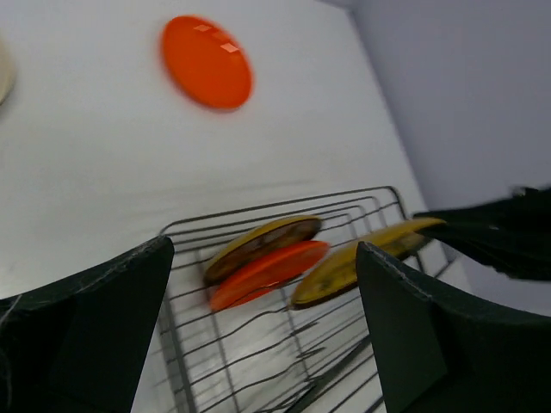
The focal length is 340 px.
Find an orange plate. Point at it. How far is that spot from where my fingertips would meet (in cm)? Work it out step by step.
Where the fingertips would meet: pixel (261, 247), depth ≈ 14.9 cm
Orange plate: pixel (267, 274), depth ≈ 35.1 cm
Forward = object depth − fingertip depth = 35.1 − 14.9 = 20.2 cm
Right of the fingertips ≈ -0.2 cm
Down from the fingertips ≈ 5.0 cm
Total distance = √(forward² + right² + down²) = √(20.2² + (-0.2)² + 5.0²) = 20.8 cm
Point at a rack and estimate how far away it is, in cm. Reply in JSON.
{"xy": [284, 344], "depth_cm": 45.9}
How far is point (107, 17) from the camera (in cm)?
43.6
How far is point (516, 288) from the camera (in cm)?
78.0
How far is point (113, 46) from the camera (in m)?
0.429
